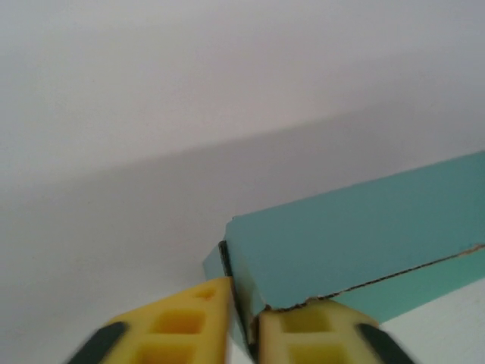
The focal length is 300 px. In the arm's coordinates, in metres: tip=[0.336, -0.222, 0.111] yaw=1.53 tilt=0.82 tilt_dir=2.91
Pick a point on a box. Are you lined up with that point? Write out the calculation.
Box: pixel (383, 246)
Where the gripper would land if lowered straight down: (246, 292)
Gap right in the image ≈ 0.039 m
Gap up in the image ≈ 0.014 m
Image right, in the arm's axes = (cos(yaw), sin(yaw)) = (cos(1.53), sin(1.53)) = (0.041, 0.999)
Image up, in the arm's axes = (-sin(yaw), cos(yaw)) = (-0.999, 0.041)
Move = gap right × image right + gap up × image up = 0.039 × (0.041, 0.999) + 0.014 × (-0.999, 0.041) = (-0.012, 0.040) m
New position = tip + move = (0.336, -0.222) + (-0.012, 0.040) = (0.324, -0.182) m
Distance to move = √((-0.012)² + 0.040²) = 0.042 m
Lined up (within 0.02 m)? 0.042 ≥ 0.02, so no
